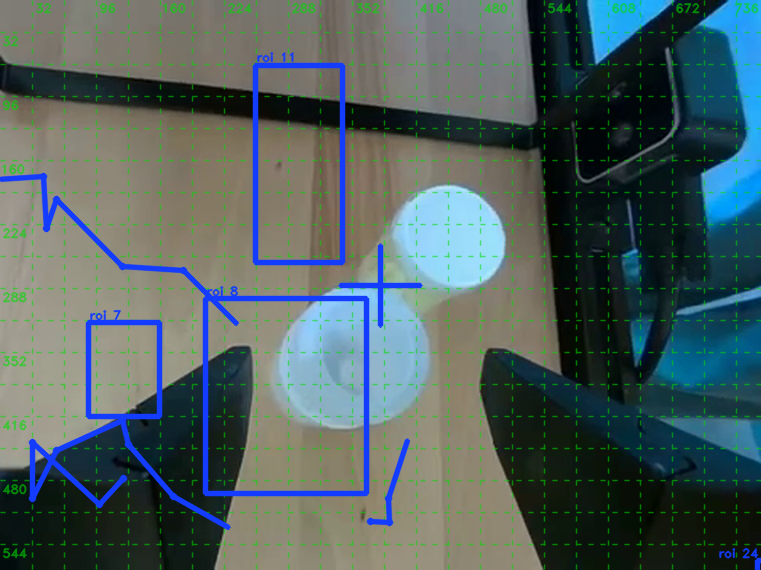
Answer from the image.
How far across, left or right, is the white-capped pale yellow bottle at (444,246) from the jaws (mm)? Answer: right 20mm
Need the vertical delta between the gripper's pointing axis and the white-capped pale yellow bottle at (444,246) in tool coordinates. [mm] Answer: up 23mm
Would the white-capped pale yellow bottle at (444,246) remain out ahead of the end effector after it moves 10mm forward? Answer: yes
